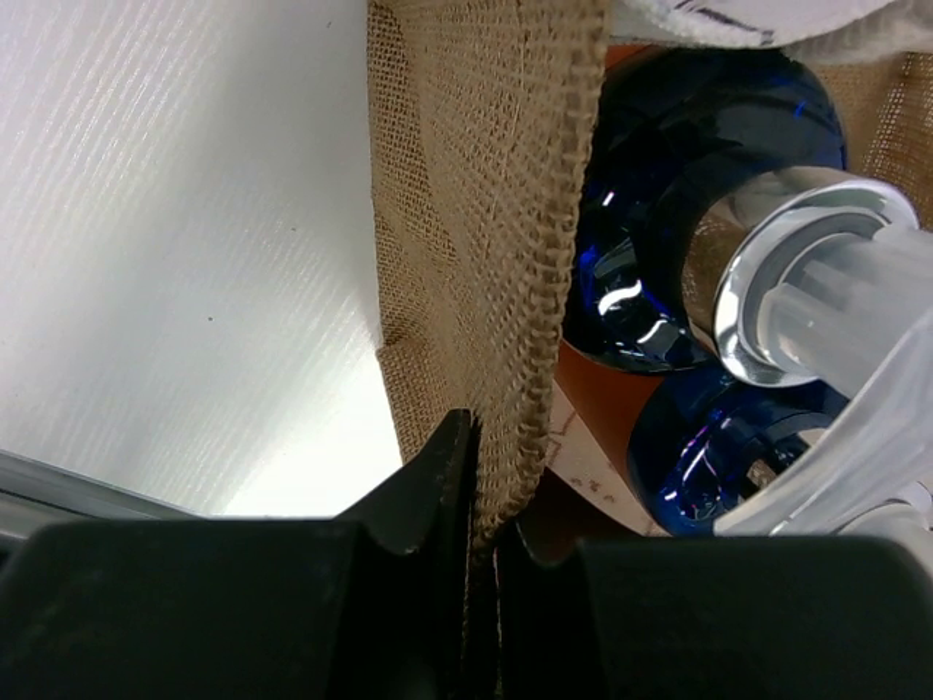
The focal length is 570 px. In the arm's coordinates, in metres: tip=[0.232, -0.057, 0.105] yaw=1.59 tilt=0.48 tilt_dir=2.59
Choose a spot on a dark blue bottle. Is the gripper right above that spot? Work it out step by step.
Dark blue bottle: pixel (694, 123)
Spot straight below the gripper: (446, 359)
Error right in the picture ≈ 0.023 m
Error up in the picture ≈ 0.077 m
Picture right, in the arm's axes = (cos(yaw), sin(yaw)) = (cos(1.59), sin(1.59)) = (-0.019, 1.000)
Picture up, in the arm's axes = (-sin(yaw), cos(yaw)) = (-1.000, -0.019)
Move = error right × picture right + error up × picture up = 0.023 × (-0.019, 1.000) + 0.077 × (-1.000, -0.019) = (-0.077, 0.022) m
Goal = tip + move = (0.232, -0.057) + (-0.077, 0.022) = (0.155, -0.035) m
Distance to move = √((-0.077)² + 0.022²) = 0.080 m
Lined up (within 0.02 m)? 0.080 ≥ 0.02, so no
